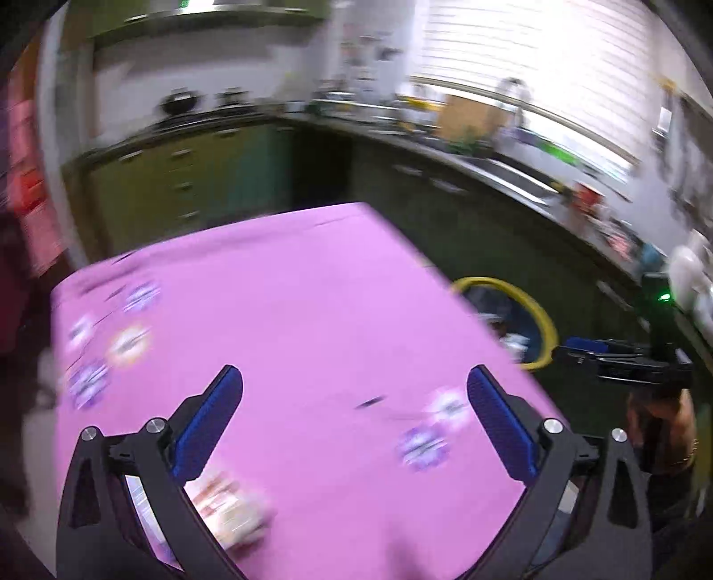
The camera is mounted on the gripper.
Input: What's the camera's distance to the pink cloth seen at (290, 312)?
Output: ~34 cm
Input: Which is nearer to us in this shot, the spot at (327, 527) or the spot at (426, 255)?
Output: The spot at (327, 527)
Input: Measure how far the sink seen at (513, 174) and the pink cloth seen at (290, 312) are from each other.
Output: ~105 cm
Input: Depth of the sink seen at (513, 174) from the viewer?
Output: ~91 cm
Input: From this vantage point, how far off is the spot at (505, 233)?
Output: ~72 cm
